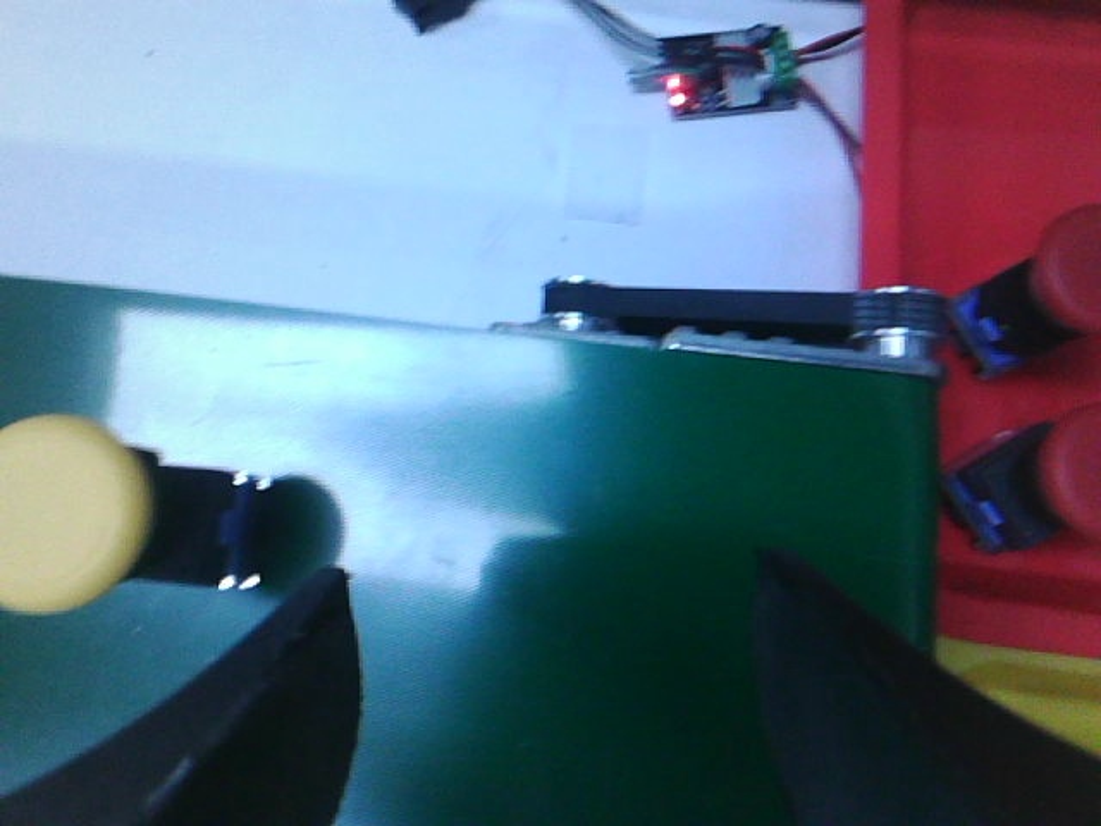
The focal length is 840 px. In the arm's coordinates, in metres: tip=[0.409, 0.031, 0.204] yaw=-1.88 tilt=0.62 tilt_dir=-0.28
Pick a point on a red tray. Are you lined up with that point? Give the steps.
Red tray: pixel (981, 86)
Going straight down, the gripper lands at: (572, 622)
Gap right in the picture ≈ 0.159 m
Gap up in the picture ≈ 0.193 m
Picture right, in the arm's axes = (cos(yaw), sin(yaw)) = (cos(-1.88), sin(-1.88)) = (-0.304, -0.953)
Picture up, in the arm's axes = (-sin(yaw), cos(yaw)) = (0.953, -0.304)
Move = gap right × picture right + gap up × picture up = 0.159 × (-0.304, -0.953) + 0.193 × (0.953, -0.304) = (0.136, -0.210) m
Goal = tip + move = (0.409, 0.031) + (0.136, -0.210) = (0.545, -0.179) m
Length of the move = √(0.136² + (-0.210)²) = 0.250 m
Lined up (within 0.02 m)? 0.250 ≥ 0.02, so no
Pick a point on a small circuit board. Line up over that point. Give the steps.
Small circuit board: pixel (725, 73)
Going straight down, the gripper lands at: (572, 622)
Gap right in the picture ≈ 0.063 m
Gap up in the picture ≈ 0.202 m
Picture right, in the arm's axes = (cos(yaw), sin(yaw)) = (cos(-1.88), sin(-1.88)) = (-0.304, -0.953)
Picture up, in the arm's axes = (-sin(yaw), cos(yaw)) = (0.953, -0.304)
Move = gap right × picture right + gap up × picture up = 0.063 × (-0.304, -0.953) + 0.202 × (0.953, -0.304) = (0.173, -0.121) m
Goal = tip + move = (0.409, 0.031) + (0.173, -0.121) = (0.582, -0.090) m
Length of the move = √(0.173² + (-0.121)²) = 0.211 m
Lined up to begin with (within 0.02 m)? 0.211 ≥ 0.02, so no
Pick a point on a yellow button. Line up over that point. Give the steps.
Yellow button: pixel (74, 486)
Going straight down, the gripper lands at: (572, 622)
Gap right in the picture ≈ -0.092 m
Gap up in the picture ≈ 0.026 m
Picture right, in the arm's axes = (cos(yaw), sin(yaw)) = (cos(-1.88), sin(-1.88)) = (-0.304, -0.953)
Picture up, in the arm's axes = (-sin(yaw), cos(yaw)) = (0.953, -0.304)
Move = gap right × picture right + gap up × picture up = -0.092 × (-0.304, -0.953) + 0.026 × (0.953, -0.304) = (0.053, 0.080) m
Goal = tip + move = (0.409, 0.031) + (0.053, 0.080) = (0.462, 0.111) m
Length of the move = √(0.053² + 0.080²) = 0.096 m
Lined up to begin with (within 0.02 m)? 0.096 ≥ 0.02, so no
